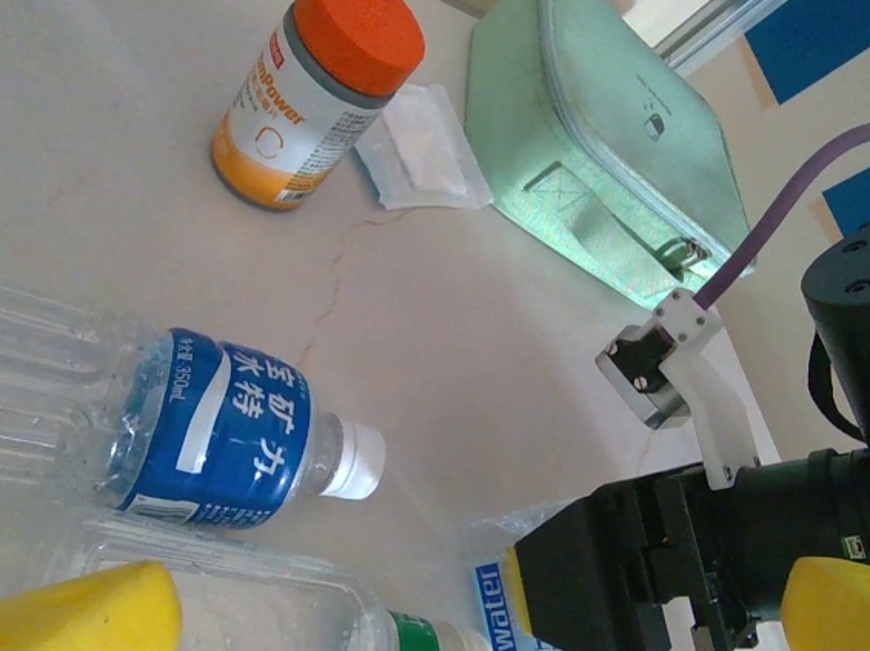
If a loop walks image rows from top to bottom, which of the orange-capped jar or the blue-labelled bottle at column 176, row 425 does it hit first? The orange-capped jar
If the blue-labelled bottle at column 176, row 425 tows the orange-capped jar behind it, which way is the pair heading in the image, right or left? Left
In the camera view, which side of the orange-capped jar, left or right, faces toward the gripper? Right
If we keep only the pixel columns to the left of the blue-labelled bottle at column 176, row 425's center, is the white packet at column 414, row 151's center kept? No
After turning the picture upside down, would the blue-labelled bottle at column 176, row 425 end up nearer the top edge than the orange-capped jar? Yes
